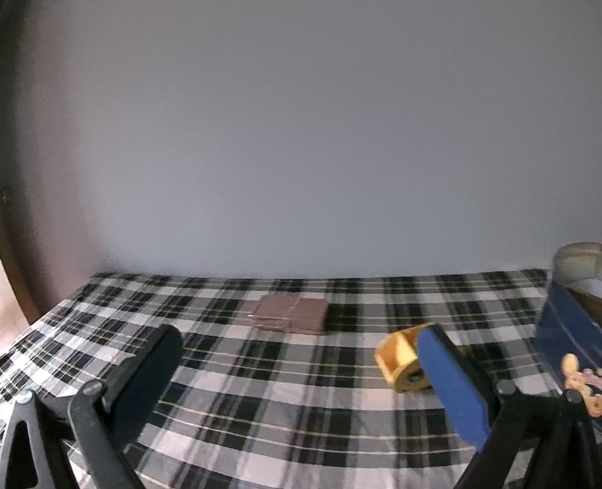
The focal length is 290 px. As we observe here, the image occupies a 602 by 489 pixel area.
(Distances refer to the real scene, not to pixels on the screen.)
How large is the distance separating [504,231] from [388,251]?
165 mm

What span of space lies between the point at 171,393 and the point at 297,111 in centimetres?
31.2

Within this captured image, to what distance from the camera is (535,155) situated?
0.258 m

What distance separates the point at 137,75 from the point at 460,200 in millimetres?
466

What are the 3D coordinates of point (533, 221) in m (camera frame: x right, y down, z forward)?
(0.316, -0.032, 0.289)

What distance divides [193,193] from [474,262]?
38.7 centimetres

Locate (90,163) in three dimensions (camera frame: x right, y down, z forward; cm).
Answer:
(-35.6, -13.8, 37.0)

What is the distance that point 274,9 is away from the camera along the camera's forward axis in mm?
248

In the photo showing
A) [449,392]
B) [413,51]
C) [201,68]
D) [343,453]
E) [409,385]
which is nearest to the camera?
[449,392]

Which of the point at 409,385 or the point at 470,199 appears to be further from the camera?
the point at 470,199

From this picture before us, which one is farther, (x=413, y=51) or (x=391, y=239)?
(x=391, y=239)

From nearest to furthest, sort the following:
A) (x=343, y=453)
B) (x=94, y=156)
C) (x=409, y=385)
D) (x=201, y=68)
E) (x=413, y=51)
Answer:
(x=343, y=453)
(x=409, y=385)
(x=413, y=51)
(x=201, y=68)
(x=94, y=156)

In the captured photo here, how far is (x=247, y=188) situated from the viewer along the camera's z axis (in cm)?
34.3

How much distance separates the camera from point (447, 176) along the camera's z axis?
29.5 cm

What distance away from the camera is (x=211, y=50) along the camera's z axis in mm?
280

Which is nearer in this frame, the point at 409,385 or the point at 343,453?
the point at 343,453

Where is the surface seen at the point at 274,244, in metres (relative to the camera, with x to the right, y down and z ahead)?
(-0.034, 0.001, 0.365)

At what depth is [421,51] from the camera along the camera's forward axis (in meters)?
0.243

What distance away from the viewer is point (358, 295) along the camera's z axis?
1.052 ft

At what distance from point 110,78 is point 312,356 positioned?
1.554ft

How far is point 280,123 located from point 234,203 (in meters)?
0.116

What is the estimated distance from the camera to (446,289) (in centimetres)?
30.7

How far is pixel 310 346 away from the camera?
0.250m
